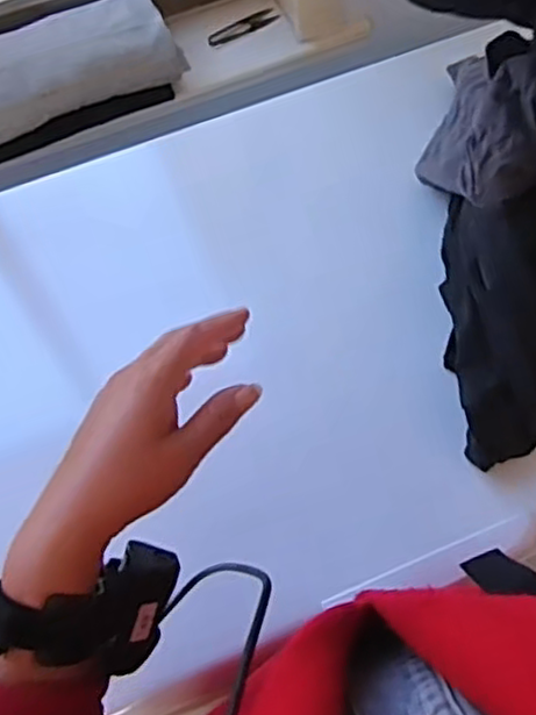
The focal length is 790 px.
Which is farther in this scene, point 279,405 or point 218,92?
point 279,405

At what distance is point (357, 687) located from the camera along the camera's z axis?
1.205ft

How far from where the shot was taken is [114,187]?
1415 mm

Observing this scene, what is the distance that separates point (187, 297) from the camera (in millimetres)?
1575

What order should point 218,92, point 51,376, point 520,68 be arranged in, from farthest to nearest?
1. point 51,376
2. point 218,92
3. point 520,68

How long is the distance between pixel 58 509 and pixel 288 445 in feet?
4.469

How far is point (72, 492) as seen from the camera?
41.0 cm

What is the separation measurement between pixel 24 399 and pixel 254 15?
2.414 ft

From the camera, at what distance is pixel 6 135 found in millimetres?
894

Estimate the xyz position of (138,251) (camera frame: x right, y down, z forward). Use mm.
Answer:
(-242, -199, 1479)

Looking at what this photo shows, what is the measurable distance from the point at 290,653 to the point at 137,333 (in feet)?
4.025

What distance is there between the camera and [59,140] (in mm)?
977

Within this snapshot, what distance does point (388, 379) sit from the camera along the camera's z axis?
174.6 cm

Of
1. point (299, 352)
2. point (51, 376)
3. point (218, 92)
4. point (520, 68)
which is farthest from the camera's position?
point (299, 352)

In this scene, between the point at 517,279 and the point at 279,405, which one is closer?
the point at 517,279

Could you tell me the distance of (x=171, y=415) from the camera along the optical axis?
1.435ft

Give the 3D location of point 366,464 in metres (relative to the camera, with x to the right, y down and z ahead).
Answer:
(0.219, 0.237, 1.739)

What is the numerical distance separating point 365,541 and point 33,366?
2.606 feet

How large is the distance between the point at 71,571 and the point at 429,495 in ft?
4.465

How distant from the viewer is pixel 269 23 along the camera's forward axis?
102.6cm

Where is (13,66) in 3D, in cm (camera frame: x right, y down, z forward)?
(-28.8, -32.8, 89.1)

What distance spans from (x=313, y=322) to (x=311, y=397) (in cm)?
16.8

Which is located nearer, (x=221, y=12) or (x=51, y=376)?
(x=221, y=12)
